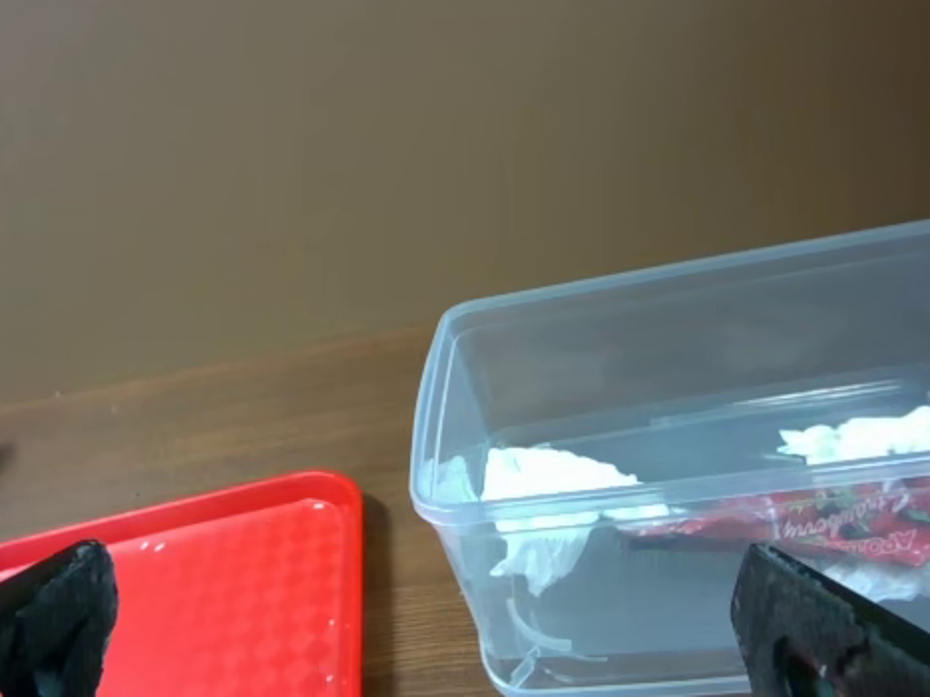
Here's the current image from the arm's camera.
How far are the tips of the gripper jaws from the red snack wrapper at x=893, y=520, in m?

Close to 0.253 m.

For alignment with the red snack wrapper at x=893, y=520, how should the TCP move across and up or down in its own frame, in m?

The gripper should go 0.188 m to the right and 0.104 m down.

